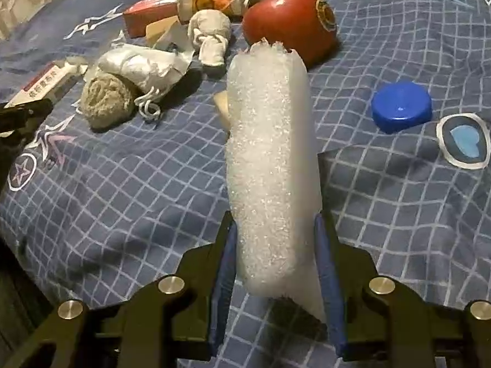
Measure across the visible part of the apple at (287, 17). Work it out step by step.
Actual size ≈ 7.8 cm
Endpoints: (252, 4), (338, 38)
Size in pixels = √((338 − 252)² + (38 − 4)²) = 92 px
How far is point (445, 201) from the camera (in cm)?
14.9
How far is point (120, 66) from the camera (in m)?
0.270
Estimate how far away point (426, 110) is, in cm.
19.3
